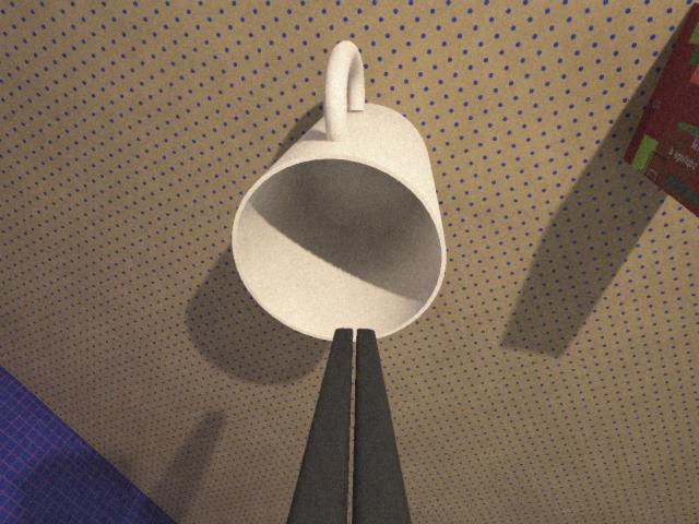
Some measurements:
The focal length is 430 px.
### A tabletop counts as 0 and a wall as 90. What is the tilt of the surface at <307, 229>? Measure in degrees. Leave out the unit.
88

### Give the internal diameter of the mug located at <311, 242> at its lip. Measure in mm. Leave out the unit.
95

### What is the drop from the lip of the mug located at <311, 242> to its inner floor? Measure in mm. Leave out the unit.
118

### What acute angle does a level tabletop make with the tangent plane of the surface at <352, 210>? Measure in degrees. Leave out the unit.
0

